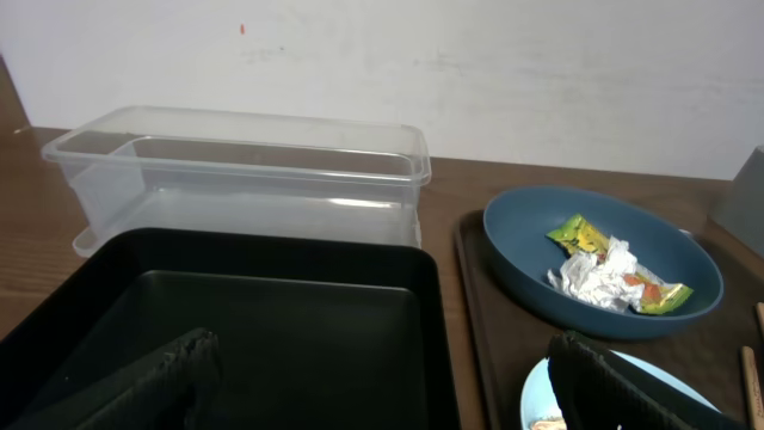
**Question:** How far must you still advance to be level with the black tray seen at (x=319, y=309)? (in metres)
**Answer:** 0.183 m.

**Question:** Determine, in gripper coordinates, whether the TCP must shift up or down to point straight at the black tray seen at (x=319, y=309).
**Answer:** Down.

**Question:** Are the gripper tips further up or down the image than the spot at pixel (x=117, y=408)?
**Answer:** Up.

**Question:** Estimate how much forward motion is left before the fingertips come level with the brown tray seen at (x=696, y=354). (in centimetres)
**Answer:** 15.7 cm.

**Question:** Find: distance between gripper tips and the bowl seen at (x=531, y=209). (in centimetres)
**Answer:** 38.5 cm.

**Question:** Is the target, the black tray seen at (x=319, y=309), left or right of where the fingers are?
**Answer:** Left.

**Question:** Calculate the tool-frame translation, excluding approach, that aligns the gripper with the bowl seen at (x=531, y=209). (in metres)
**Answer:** Right 0.166 m, down 0.115 m.

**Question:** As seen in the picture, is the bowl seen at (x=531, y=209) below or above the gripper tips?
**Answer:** Above.

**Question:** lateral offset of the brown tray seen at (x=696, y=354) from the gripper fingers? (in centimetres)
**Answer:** Right 24.9 cm.

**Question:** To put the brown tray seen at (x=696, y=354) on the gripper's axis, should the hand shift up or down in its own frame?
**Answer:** Down.

